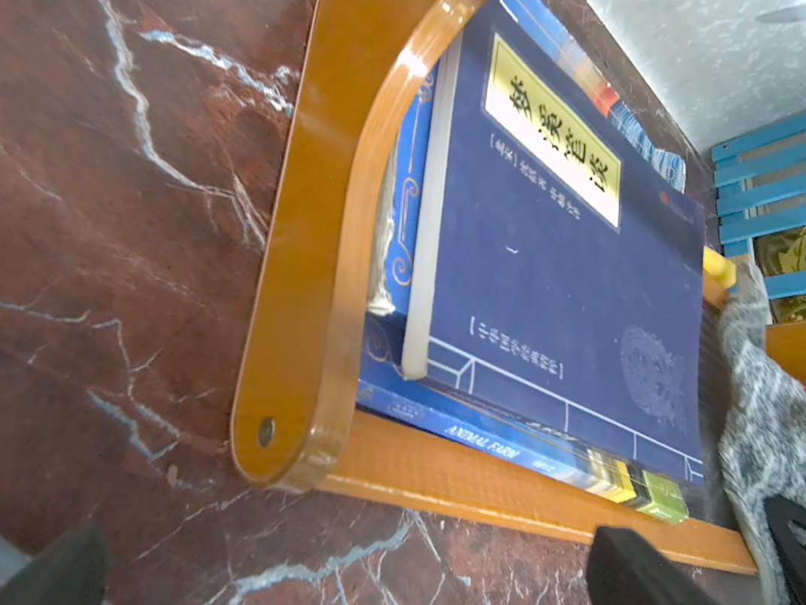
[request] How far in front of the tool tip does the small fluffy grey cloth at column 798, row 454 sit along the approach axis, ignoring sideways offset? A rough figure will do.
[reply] Approximately 18 cm.
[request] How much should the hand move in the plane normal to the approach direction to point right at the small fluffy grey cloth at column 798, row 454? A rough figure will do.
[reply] Right by 30 cm, down by 16 cm.
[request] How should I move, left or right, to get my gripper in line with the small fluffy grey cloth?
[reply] Right.
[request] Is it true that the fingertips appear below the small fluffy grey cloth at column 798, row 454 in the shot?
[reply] Yes.
